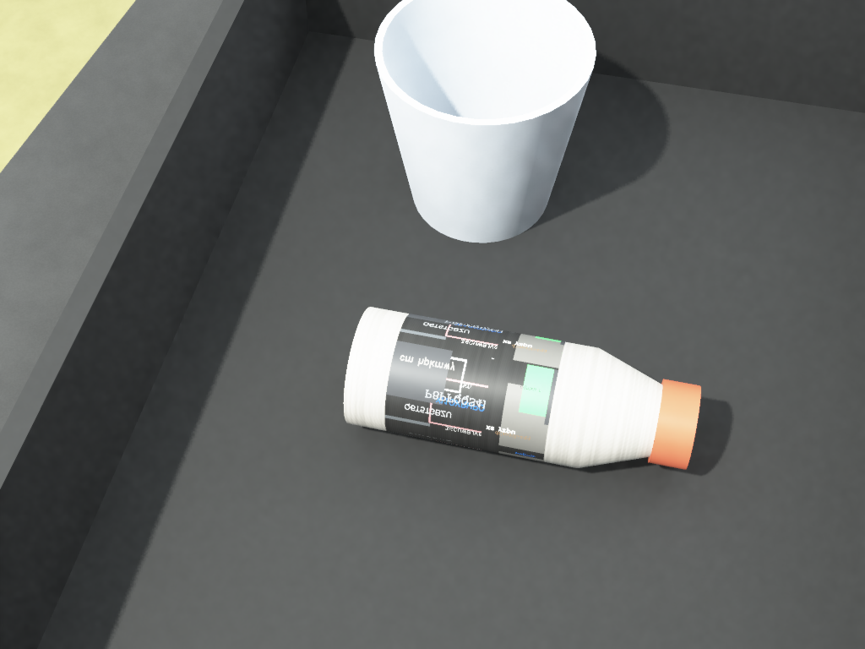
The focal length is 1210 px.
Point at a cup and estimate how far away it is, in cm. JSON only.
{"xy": [483, 81], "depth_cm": 51.4}
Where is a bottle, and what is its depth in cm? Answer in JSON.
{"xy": [513, 394], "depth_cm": 41.4}
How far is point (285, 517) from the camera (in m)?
0.432
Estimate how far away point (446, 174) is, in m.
0.467
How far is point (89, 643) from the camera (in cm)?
40.5
